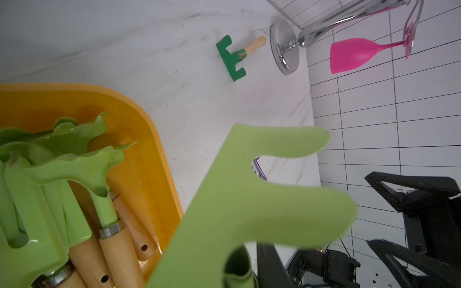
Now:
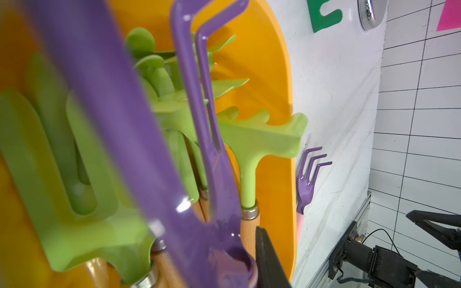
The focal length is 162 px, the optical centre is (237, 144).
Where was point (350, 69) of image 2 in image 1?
[277, 102]
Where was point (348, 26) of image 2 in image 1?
[268, 73]
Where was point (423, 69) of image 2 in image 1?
[341, 98]
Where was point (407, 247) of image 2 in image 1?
[365, 250]
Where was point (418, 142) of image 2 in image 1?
[350, 154]
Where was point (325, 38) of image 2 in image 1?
[247, 85]
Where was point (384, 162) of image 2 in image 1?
[331, 174]
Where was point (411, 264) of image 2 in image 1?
[353, 260]
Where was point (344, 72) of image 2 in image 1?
[271, 105]
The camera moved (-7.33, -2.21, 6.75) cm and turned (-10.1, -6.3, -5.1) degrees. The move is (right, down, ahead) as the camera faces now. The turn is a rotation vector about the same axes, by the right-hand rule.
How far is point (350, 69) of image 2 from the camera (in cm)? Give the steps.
Same point in image 1: (277, 102)
Lens distortion: small
Corrected for the turn = (277, 102) rotated by (10.1, 6.3, 5.1) degrees = (305, 73)
Parallax in x = 305 - 350 = -45 px
Pixels from centre = 305 - 237 = 68 px
Depth = (focal length * move right - pixels from centre * move ahead) / parallax = (162 * (-7.33) - 68 * 6.75) / (-45) = (-1187.46 - 459) / (-45) = -1646.46 / (-45) = 36.6 cm
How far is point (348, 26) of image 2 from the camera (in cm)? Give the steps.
Same point in image 1: (268, 73)
Lens distortion: small, but non-square pixels can throw off triangulation
Depth by eye: about 32.5 cm
